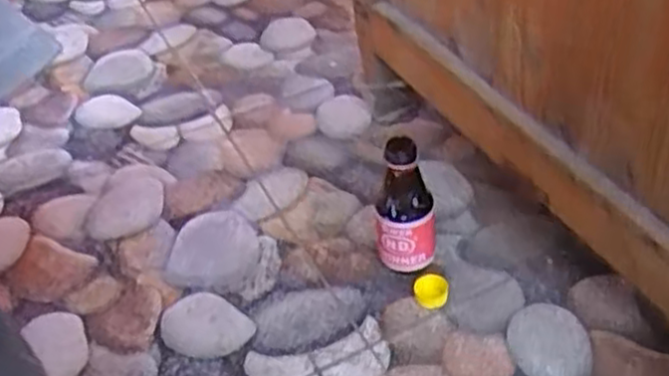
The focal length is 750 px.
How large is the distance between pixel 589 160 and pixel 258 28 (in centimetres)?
76.2

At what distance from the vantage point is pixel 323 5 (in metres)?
1.233

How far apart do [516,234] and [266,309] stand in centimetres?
26.1

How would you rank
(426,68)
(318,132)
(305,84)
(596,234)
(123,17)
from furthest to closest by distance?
(123,17)
(305,84)
(318,132)
(426,68)
(596,234)

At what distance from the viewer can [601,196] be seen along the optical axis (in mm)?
533

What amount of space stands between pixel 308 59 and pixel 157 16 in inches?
13.47

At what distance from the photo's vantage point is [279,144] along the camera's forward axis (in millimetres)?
930

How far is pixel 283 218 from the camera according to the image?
81.0 centimetres

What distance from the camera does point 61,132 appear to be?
39.71 inches

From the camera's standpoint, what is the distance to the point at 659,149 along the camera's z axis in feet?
1.672

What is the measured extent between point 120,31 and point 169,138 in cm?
37.6

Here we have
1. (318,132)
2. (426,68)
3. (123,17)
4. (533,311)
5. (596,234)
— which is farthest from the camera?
(123,17)

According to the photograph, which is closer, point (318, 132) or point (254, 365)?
point (254, 365)

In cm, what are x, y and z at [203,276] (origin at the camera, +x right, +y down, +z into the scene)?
(-12.9, 8.8, 76.0)

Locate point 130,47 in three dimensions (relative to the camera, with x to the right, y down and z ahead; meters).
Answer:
(-0.311, -0.216, 1.195)

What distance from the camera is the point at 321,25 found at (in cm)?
117.7

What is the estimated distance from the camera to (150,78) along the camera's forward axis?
1104 mm

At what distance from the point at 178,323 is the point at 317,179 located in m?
0.240

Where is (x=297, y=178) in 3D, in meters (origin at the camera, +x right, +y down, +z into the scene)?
(-0.042, -0.011, 0.868)

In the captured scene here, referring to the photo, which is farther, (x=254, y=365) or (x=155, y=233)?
(x=155, y=233)

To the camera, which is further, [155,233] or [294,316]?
[155,233]

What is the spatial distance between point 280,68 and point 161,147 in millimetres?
224

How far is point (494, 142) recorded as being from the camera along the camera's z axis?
649mm
